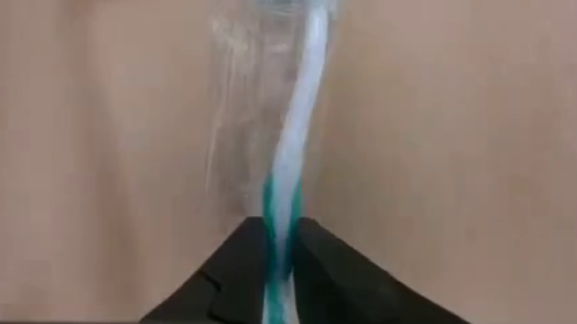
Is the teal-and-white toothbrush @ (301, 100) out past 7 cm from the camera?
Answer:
yes
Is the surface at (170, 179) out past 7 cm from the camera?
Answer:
yes
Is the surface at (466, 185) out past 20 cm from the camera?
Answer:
no
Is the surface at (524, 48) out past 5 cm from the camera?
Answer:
yes
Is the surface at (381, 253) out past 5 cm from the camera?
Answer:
yes
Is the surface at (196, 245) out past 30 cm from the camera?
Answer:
no
